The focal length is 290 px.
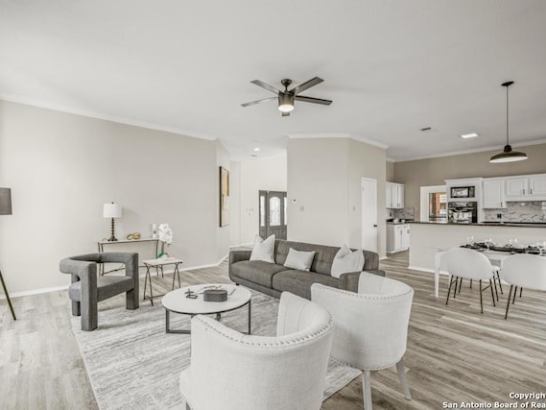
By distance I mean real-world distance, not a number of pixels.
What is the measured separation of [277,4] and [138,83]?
7.46ft

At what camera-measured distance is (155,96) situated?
4155 millimetres

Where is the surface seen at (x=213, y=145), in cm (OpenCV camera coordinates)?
(-137, -136, 649)

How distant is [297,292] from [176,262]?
76.3 inches

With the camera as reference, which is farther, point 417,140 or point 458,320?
point 417,140

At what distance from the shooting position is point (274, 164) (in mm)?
10708

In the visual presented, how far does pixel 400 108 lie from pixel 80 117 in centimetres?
537

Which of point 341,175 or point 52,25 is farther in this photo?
point 341,175

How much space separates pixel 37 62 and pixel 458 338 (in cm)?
543

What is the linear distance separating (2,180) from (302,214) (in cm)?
523

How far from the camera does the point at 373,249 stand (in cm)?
710

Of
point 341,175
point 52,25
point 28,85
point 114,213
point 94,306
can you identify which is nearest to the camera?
point 52,25

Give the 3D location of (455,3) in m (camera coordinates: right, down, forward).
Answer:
(1.45, -1.60, 2.31)

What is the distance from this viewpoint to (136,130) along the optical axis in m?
5.34

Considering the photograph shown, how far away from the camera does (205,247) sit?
6333mm

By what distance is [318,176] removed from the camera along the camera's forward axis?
6.35 meters

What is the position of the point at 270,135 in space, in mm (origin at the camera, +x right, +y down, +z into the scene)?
(-75, -1557, 6442)

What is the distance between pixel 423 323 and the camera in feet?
11.0

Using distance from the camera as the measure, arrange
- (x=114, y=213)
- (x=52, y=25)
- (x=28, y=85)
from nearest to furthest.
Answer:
(x=52, y=25) → (x=28, y=85) → (x=114, y=213)

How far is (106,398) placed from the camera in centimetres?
197

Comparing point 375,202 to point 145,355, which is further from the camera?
point 375,202

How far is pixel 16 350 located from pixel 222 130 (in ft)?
15.2

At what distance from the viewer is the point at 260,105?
4.59 m
